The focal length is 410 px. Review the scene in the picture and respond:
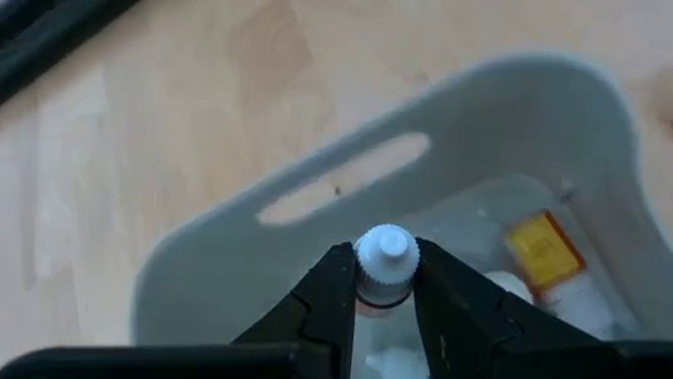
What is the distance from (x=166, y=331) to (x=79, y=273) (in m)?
0.161

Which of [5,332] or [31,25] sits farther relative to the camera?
[31,25]

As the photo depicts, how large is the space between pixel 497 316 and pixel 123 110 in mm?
258

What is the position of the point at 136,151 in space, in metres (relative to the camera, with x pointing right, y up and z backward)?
(-0.119, 0.023, -0.245)

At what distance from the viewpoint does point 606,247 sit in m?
0.132

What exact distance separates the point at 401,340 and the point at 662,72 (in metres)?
0.134

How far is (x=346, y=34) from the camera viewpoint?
20.0 cm

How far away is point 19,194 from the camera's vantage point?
284mm

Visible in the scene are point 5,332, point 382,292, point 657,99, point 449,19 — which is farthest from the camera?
point 5,332

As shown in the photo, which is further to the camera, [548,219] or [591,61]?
[591,61]

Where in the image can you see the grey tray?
(312, 223)

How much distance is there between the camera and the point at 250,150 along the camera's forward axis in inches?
8.27

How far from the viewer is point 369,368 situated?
6.08 inches

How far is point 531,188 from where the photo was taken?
0.147 meters

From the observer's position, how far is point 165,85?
0.246 m

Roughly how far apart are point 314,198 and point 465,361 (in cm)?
12.5

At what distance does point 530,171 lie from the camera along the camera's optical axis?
142 mm

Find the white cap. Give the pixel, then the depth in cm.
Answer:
(385, 245), 8.7 cm

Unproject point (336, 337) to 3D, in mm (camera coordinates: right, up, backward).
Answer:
(0, -22, -62)

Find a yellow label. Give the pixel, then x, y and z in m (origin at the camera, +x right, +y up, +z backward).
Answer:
(543, 245), at (0.066, -0.018, -0.130)
